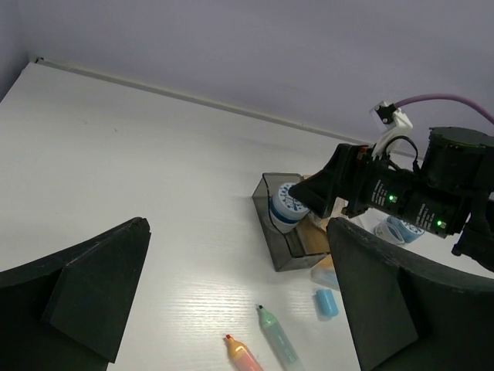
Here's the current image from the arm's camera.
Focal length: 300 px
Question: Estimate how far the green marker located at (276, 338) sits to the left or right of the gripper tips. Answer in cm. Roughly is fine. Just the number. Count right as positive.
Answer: +4

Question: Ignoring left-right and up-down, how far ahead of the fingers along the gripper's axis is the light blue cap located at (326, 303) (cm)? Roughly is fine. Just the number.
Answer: 7

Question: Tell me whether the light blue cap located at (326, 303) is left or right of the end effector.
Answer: right

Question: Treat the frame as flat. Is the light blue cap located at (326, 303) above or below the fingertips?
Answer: below

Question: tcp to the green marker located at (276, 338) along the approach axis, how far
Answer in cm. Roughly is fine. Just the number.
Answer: 2

